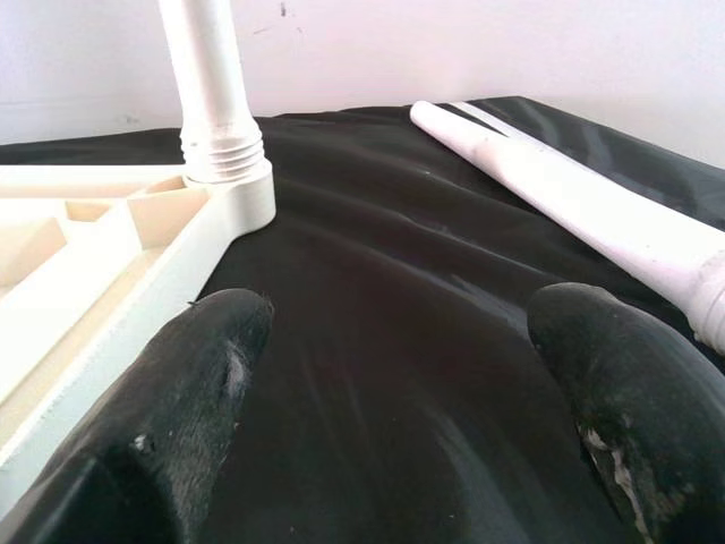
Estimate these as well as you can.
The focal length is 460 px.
Am I right that the loose leg near (566, 193) is closer to the camera than pixel (483, 289), or not?
1. No 2. Yes
Answer: 1.
From the camera, how far is pixel (639, 449)?
1. 64mm 2. 37mm
Answer: 1.
Is pixel (465, 494) further back in the scene than pixel (212, 351)?
1. Yes 2. No
Answer: 1.
How far off is pixel (645, 388) from whoever took this picture?
1. 65mm 2. 22mm 3. 37mm
Answer: 1.
In this photo, does pixel (222, 22) lie less than 100mm from the point the shot was taken from?
1. Yes 2. No
Answer: 2.
How far does the camera sit from pixel (488, 426)?
1. 153mm 2. 214mm 3. 300mm
Answer: 1.
